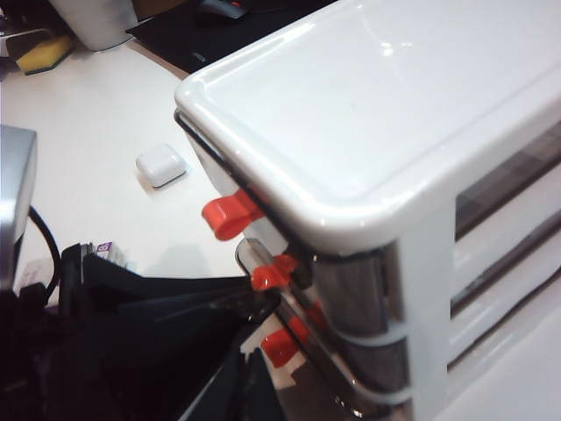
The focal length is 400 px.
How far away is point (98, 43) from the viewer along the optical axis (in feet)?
2.614

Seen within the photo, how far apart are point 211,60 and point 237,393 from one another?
0.553m

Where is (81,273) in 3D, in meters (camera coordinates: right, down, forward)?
(-0.092, 0.029, 0.180)

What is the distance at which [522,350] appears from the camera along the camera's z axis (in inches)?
8.64

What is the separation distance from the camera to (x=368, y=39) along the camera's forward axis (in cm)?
17.5

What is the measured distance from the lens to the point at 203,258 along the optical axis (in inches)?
12.81

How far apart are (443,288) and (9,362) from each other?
15.5 centimetres

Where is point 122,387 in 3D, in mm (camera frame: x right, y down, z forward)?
(-58, 63, 142)

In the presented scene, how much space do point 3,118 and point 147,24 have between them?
30.7 cm

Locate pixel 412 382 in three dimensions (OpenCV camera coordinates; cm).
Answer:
(5.0, 6.9, 15.9)

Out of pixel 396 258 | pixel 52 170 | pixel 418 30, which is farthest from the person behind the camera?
pixel 52 170

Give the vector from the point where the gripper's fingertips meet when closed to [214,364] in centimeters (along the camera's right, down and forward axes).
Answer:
(-2.1, 2.8, 7.3)

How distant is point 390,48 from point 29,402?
18.7 centimetres

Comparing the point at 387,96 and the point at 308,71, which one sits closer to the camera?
the point at 387,96

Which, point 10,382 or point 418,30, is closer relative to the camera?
point 10,382

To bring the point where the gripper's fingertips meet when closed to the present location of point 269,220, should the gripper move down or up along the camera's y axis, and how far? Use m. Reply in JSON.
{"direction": "up", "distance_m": 0.034}

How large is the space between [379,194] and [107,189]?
0.392 meters

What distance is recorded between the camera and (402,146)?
0.117 m

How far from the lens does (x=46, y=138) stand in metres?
0.562

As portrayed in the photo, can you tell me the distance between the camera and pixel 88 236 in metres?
0.381

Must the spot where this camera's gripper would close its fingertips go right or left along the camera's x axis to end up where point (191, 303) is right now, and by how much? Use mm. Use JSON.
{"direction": "left", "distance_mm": 32}

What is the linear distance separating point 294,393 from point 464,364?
9.4cm

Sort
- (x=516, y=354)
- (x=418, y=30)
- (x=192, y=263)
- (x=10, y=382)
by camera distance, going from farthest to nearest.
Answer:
(x=192, y=263) → (x=516, y=354) → (x=418, y=30) → (x=10, y=382)

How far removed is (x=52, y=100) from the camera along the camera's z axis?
0.663 m

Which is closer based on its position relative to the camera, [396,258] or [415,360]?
[396,258]

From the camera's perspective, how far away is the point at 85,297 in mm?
168

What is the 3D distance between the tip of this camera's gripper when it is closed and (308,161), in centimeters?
6.0
